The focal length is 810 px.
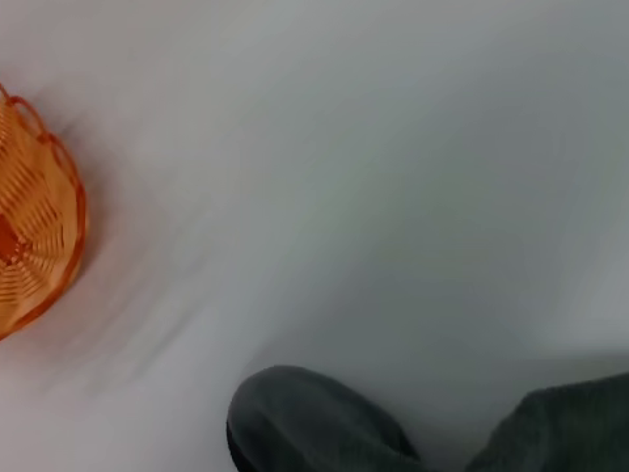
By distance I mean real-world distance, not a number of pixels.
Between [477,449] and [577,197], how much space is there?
0.383 ft

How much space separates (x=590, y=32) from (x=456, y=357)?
157mm

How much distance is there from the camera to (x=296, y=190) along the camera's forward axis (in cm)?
36.9

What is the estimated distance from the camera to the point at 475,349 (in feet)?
1.175

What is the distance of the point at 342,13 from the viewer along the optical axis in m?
0.378

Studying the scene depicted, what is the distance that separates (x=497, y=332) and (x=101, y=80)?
216 mm

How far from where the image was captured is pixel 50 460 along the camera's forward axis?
1.189ft

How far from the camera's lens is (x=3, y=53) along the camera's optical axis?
39.0 centimetres

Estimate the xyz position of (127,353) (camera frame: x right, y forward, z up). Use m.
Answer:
(-0.084, 0.366, -0.053)

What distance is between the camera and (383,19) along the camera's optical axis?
376mm

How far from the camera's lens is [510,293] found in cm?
36.0

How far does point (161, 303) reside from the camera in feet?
1.205

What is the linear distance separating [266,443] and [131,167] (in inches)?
5.54

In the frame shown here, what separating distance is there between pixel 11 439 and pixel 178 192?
134mm

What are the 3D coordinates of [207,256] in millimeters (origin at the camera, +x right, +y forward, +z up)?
(-49, 368, -9)

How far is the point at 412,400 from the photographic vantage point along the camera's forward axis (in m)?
0.357

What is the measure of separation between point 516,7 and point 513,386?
16.9cm

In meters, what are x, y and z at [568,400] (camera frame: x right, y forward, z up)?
(0.100, 0.332, -0.065)
